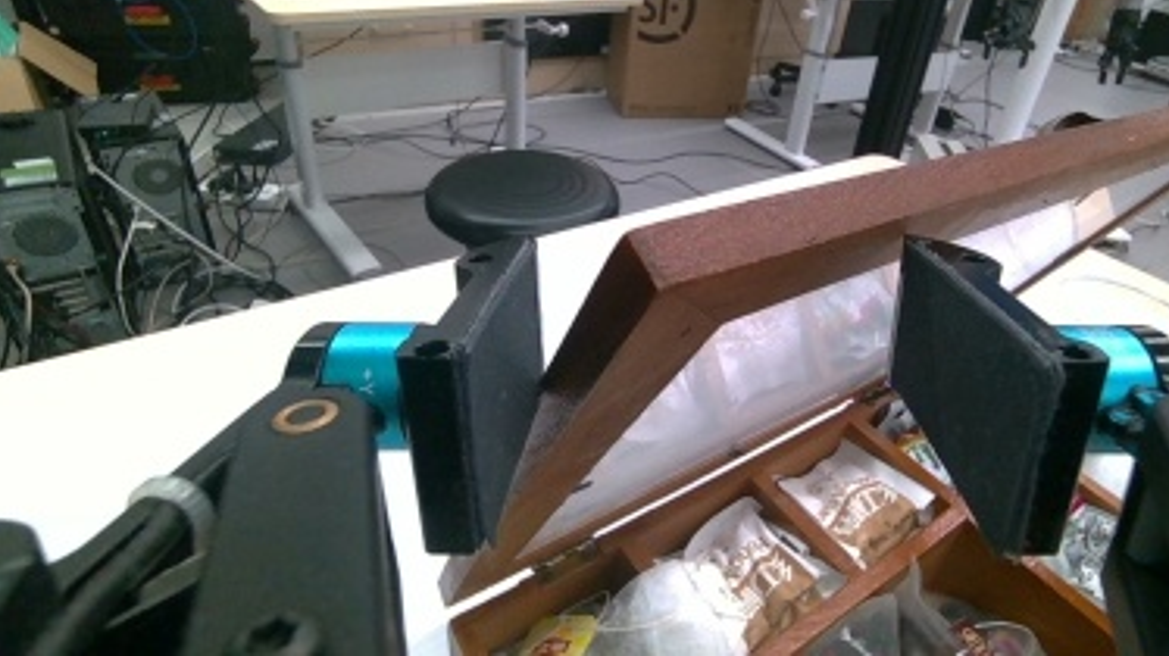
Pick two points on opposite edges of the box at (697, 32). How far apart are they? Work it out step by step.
Real size ≈ 55.9 cm
Edges: (616, 18), (755, 42)
Apparent size = √((755 - 616)² + (42 - 18)²) = 141 px
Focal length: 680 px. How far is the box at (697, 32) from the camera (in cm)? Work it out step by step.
Depth = focal length × real size / apparent size = 680 × 55.9 / 141 = 269.6 cm
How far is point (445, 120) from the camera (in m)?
2.496
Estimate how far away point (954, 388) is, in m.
0.088
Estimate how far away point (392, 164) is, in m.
2.136
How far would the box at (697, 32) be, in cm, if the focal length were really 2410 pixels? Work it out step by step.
Depth = focal length × real size / apparent size = 2410 × 55.9 / 141 = 955.5 cm
